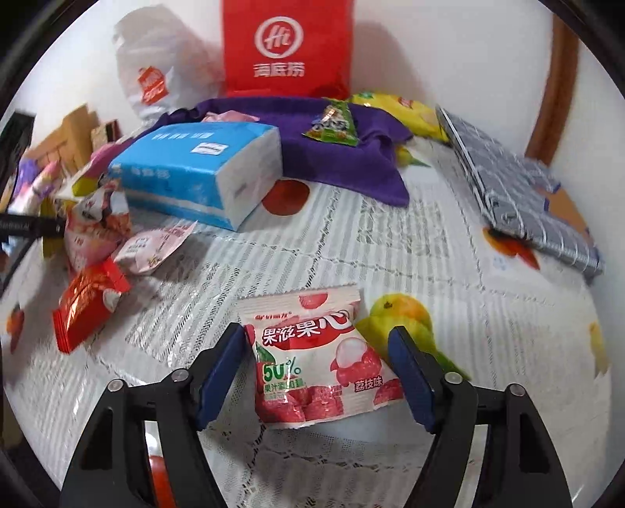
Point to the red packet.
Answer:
(88, 309)

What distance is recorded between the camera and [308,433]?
0.088 metres

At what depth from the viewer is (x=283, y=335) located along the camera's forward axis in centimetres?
10.3

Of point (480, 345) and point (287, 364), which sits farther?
point (480, 345)

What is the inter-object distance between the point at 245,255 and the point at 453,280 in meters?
0.145

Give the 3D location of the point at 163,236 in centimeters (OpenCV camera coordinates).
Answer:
(-10.9, -2.1, 14.4)

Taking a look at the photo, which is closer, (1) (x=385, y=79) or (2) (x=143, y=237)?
(2) (x=143, y=237)

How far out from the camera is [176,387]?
0.062 metres

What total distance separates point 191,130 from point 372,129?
0.580ft

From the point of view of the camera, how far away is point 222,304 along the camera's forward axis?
5.15 inches

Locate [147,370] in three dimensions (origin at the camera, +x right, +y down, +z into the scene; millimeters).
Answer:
(-92, 56, 97)

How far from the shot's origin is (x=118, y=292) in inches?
4.16

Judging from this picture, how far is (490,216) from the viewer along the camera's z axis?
0.591 ft

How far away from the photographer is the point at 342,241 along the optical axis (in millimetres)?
168

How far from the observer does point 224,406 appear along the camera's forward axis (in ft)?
0.303

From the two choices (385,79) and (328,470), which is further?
(385,79)

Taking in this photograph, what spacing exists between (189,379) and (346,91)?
443 mm

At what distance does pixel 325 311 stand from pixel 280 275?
0.142 feet

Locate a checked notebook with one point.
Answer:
[520,192]

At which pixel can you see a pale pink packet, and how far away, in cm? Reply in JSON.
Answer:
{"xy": [154, 244], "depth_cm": 13.6}
